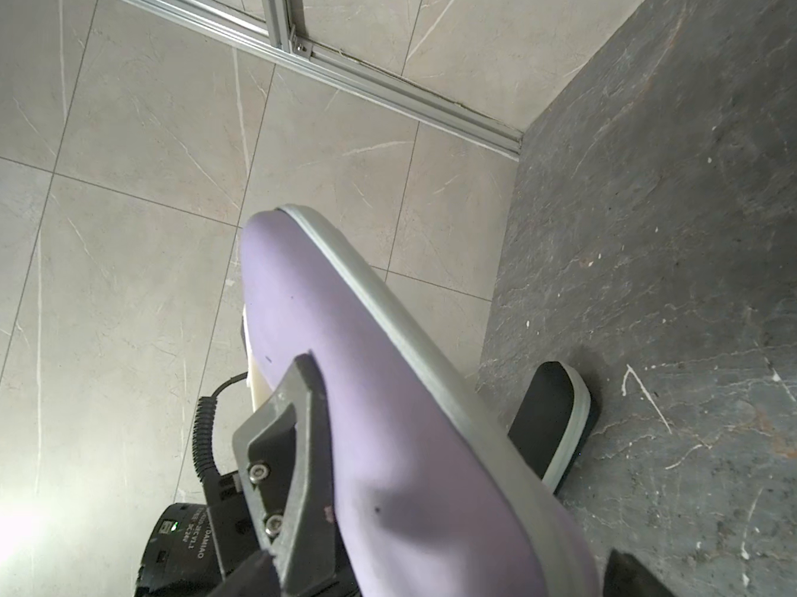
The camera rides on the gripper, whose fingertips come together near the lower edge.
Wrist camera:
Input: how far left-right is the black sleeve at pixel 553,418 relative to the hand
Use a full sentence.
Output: Measured sideways from the fingers, the position of the black sleeve at pixel 553,418 is 9.5 centimeters right.
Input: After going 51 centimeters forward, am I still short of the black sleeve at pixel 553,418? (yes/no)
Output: no
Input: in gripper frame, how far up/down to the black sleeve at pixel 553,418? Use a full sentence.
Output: The TCP, moving up or down in the gripper frame to center on the black sleeve at pixel 553,418, needs to go 13.5 centimeters down.
